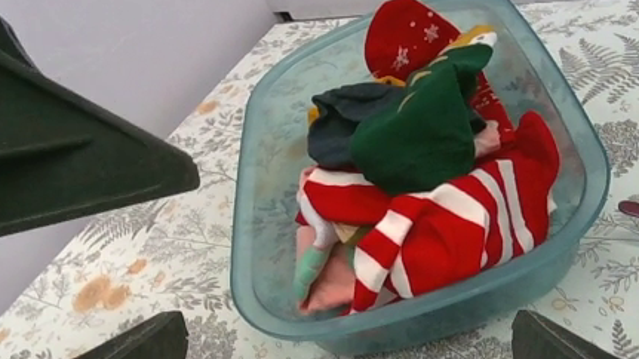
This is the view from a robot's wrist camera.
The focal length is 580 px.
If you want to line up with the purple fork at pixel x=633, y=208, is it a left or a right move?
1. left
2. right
2
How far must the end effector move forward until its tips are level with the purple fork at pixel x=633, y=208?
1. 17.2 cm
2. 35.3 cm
1
